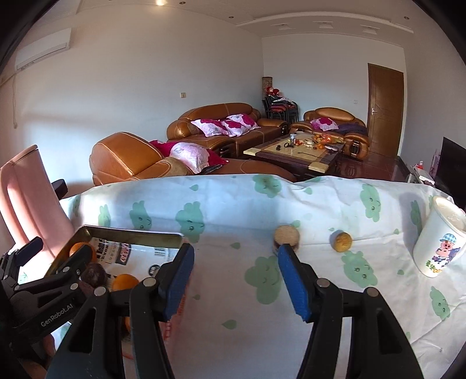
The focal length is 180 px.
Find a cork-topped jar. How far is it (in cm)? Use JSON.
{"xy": [286, 235], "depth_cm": 21.3}
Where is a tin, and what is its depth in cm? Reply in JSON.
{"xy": [131, 233], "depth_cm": 21.4}
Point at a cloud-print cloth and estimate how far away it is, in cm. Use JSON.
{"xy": [262, 280], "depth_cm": 19.2}
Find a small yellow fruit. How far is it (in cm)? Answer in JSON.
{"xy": [342, 240], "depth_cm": 20.6}
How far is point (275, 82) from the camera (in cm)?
364.5
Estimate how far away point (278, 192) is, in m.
0.247
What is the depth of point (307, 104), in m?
3.506
